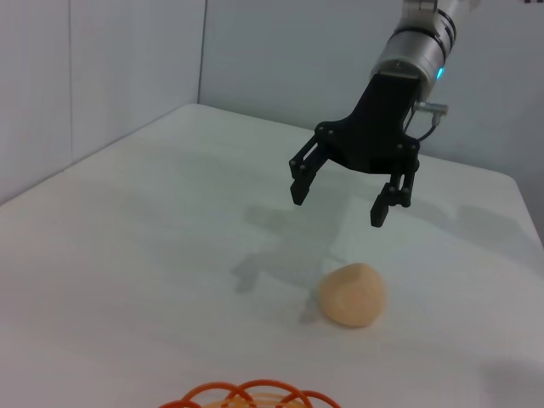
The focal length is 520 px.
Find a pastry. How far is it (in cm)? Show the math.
Location: (353, 294)
Opposite edges: (316, 295), (386, 295)
Span in pixels = 386 - 316 = 70 px
Physical span: about 6.2 cm
Distance from the camera = focal length * physical span / span in pixels = 520 * 6.2 / 70 = 46.1 cm
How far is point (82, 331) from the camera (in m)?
0.401
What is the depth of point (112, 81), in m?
0.680
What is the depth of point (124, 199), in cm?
59.7
